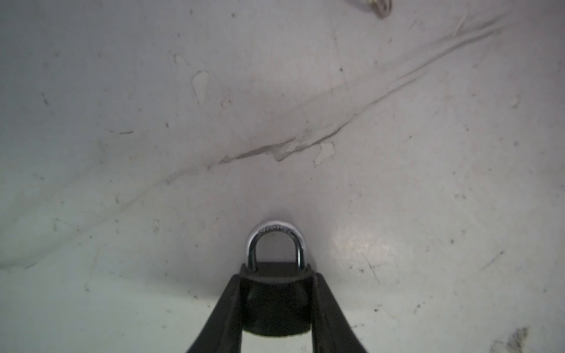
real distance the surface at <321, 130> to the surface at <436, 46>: 51 mm
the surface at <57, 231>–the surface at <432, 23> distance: 178 mm
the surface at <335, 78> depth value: 77 mm
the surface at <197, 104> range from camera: 80 mm
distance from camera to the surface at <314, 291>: 82 mm
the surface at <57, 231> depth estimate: 93 mm
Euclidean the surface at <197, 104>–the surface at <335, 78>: 55 mm
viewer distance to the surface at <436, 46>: 74 mm
